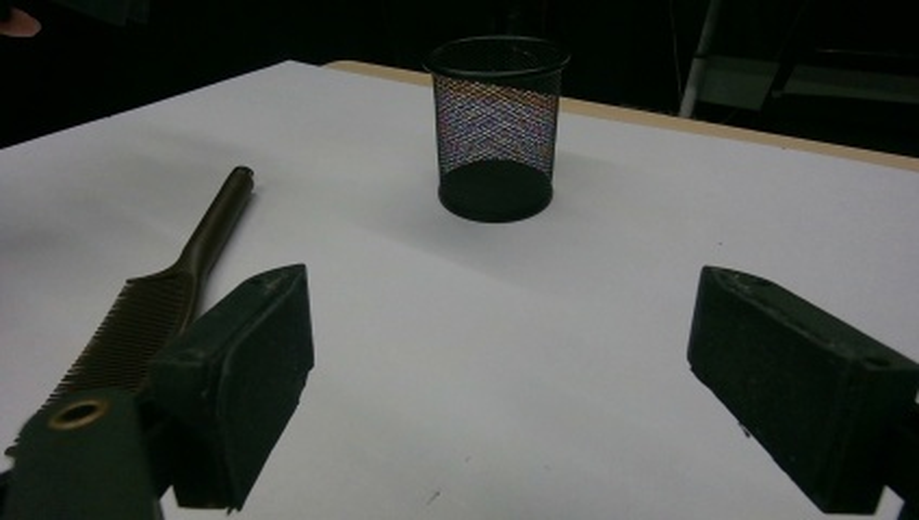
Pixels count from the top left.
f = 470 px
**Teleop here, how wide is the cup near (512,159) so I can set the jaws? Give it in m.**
My estimate is 0.074 m.

